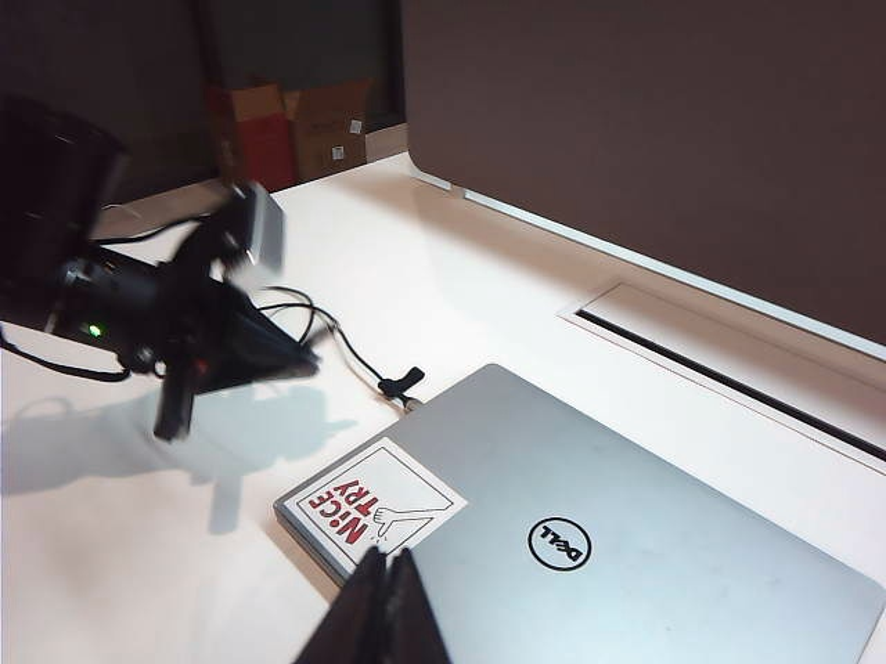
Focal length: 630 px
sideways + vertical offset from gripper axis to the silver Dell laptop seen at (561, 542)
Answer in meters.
right 0.076; down 0.250
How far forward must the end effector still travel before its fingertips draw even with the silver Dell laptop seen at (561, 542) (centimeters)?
21.6
